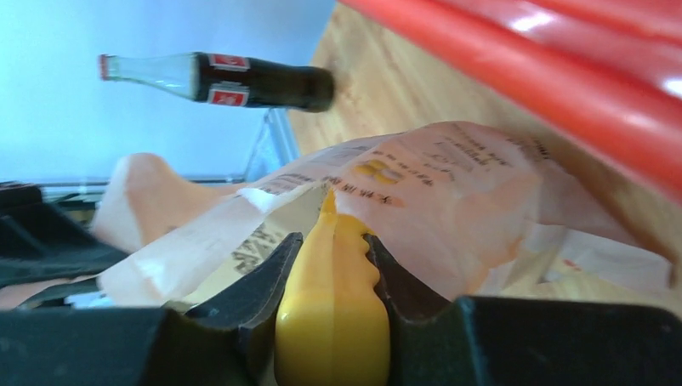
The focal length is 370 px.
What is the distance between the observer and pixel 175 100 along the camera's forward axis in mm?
623

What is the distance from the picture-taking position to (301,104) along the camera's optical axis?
0.511m

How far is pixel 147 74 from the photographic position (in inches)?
16.19

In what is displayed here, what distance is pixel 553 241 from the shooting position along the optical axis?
9.21 inches

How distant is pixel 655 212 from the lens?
0.218 metres

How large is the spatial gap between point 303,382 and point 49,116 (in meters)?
0.684

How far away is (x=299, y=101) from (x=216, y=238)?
0.370 meters

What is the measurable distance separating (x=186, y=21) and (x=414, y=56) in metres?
0.341

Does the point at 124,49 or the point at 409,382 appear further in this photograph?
the point at 124,49

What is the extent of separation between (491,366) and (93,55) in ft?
2.091

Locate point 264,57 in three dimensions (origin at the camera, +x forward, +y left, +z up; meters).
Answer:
(0.606, 0.129, 0.227)

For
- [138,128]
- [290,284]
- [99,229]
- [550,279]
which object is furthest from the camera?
[138,128]

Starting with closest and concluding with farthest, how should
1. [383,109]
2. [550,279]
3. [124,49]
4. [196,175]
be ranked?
1. [550,279]
2. [383,109]
3. [124,49]
4. [196,175]

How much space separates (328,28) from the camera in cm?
52.6

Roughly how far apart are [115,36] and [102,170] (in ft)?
0.989

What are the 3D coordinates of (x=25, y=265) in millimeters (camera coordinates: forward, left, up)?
(166, 149, -34)

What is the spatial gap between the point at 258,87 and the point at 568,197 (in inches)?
14.30

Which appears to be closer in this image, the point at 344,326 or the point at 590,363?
the point at 590,363

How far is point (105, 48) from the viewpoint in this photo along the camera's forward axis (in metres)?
0.505

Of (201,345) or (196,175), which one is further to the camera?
(196,175)

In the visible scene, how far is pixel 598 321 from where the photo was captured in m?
0.034

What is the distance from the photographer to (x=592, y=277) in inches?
9.58

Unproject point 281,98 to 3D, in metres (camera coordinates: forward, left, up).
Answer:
(0.487, 0.081, 0.127)
